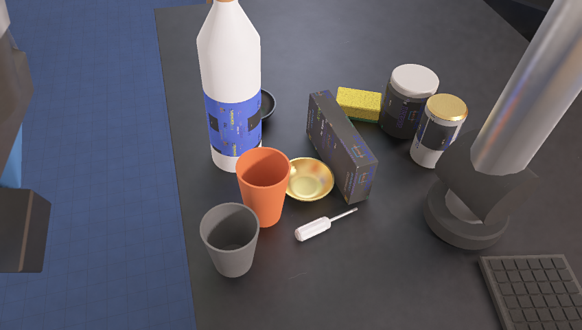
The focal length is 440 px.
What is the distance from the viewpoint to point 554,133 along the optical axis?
33.71 inches

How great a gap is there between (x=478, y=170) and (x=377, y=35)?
0.57m

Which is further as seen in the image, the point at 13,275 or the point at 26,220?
the point at 13,275

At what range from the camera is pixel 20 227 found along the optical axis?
260 mm

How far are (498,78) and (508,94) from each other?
494 millimetres

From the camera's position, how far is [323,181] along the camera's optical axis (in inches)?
29.16

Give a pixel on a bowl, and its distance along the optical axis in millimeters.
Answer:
(309, 179), 748 millimeters

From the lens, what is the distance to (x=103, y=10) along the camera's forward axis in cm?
226.2

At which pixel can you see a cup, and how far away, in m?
(230, 235), 0.644 m

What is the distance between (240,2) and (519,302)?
92.8 centimetres

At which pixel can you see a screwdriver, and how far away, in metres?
[317,226], 0.666 metres

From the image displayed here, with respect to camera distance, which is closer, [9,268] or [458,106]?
[9,268]

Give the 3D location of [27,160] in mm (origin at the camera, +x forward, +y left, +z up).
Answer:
(1570, 939, 16)

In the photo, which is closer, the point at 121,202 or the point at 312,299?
the point at 312,299

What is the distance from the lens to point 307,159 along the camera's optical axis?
752mm

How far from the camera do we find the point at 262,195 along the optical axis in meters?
0.61

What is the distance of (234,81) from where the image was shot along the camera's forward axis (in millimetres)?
614

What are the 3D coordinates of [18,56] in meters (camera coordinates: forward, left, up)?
(0.231, 0.143, 0.057)

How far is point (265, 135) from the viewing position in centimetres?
82.1

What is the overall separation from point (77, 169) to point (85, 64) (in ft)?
2.07
